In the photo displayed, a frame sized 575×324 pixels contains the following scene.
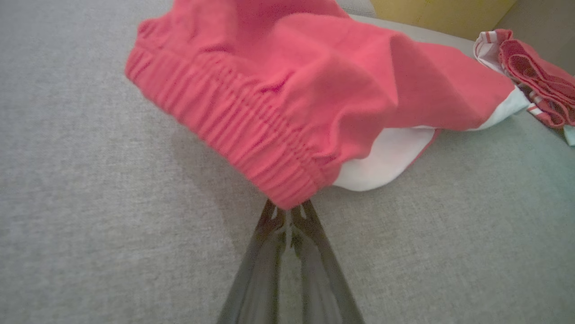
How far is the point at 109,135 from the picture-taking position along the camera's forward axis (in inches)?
4.40

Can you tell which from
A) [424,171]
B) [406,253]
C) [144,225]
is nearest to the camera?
[144,225]

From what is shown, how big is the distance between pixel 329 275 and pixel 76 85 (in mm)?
173

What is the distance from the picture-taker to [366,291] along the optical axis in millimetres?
102

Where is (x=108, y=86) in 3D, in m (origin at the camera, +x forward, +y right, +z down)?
(0.130, -0.110, -0.052)

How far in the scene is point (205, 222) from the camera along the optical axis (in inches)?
3.94

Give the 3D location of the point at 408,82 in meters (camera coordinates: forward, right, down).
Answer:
(0.107, 0.060, -0.045)

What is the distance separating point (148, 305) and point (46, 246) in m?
0.048

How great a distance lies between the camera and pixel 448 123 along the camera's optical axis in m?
0.135

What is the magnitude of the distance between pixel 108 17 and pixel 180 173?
0.180m

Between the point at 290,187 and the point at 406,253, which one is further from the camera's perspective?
the point at 406,253

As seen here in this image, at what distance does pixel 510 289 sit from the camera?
0.121 metres

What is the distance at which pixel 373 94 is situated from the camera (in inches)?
3.15

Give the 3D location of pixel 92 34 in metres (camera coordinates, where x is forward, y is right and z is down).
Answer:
(0.159, -0.149, -0.105)

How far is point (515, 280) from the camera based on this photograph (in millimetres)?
125

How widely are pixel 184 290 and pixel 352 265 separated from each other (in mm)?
75

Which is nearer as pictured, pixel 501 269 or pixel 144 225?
pixel 144 225

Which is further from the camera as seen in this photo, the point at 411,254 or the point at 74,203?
the point at 411,254

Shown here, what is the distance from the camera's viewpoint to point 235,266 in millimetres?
94

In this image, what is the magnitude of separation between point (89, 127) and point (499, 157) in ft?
0.950

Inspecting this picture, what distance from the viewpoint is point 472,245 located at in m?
0.128

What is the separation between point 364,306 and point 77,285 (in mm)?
117

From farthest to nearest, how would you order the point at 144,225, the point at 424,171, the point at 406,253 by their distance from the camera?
the point at 424,171 → the point at 406,253 → the point at 144,225
